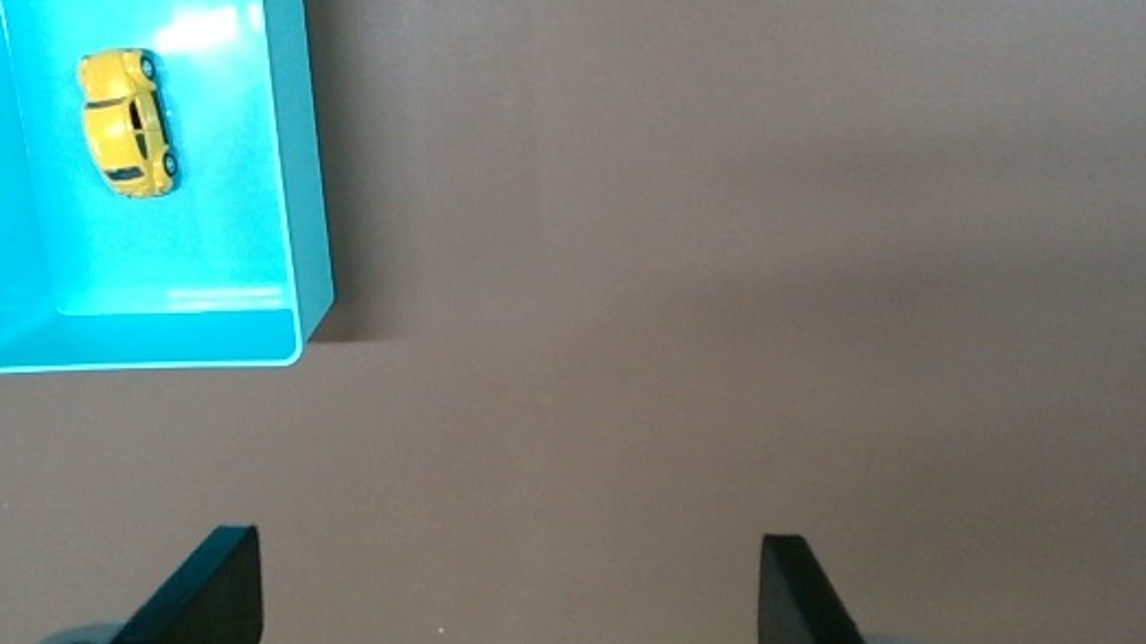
From end to end, how long is the yellow beetle car? Use centimeters. 10.2 cm
distance camera the yellow beetle car
Use centimeters. 58.2 cm
